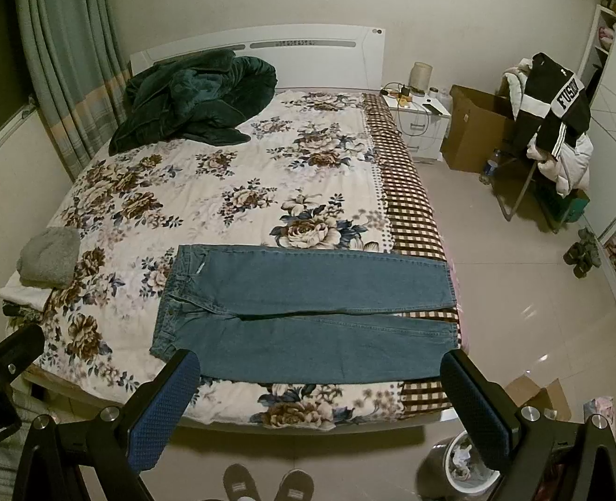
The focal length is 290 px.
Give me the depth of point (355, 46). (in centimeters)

154.2 cm

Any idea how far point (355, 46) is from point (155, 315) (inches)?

74.5 in

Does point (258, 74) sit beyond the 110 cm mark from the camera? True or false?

true

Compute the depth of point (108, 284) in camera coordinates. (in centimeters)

80.2 cm

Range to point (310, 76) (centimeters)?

170.8 cm

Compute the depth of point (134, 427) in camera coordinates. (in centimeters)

6.9 cm

